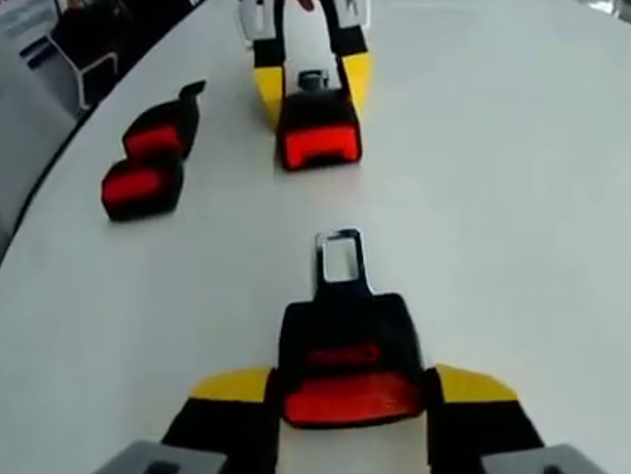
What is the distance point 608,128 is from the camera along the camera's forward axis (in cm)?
22.2

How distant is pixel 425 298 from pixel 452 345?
2.6 centimetres

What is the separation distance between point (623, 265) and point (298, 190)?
19.6 centimetres

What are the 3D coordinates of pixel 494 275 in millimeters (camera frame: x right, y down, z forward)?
(84, 19, 152)

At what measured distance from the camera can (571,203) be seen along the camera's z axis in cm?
17.3

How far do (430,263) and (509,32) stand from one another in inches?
18.01

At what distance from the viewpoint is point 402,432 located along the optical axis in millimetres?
113

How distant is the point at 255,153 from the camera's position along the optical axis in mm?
242

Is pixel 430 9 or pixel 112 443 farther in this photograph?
pixel 430 9

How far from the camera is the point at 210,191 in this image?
0.220 m

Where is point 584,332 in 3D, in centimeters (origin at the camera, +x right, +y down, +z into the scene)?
(12.0, 4.6, 12.2)

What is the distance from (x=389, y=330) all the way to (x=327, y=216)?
9.0cm

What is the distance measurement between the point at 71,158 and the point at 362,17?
0.305m

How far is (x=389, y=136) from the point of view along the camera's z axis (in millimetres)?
237

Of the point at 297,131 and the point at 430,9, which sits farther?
the point at 430,9

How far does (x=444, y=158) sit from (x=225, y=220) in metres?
0.142

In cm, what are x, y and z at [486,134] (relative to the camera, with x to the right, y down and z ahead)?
(12.3, -7.3, 22.7)

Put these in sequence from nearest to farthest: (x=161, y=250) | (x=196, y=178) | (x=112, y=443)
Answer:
(x=112, y=443) < (x=161, y=250) < (x=196, y=178)

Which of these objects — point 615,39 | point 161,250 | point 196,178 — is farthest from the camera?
point 615,39

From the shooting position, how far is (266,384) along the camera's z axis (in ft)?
0.315

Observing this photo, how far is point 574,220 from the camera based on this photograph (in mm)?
165

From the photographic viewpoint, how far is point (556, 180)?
7.38 inches
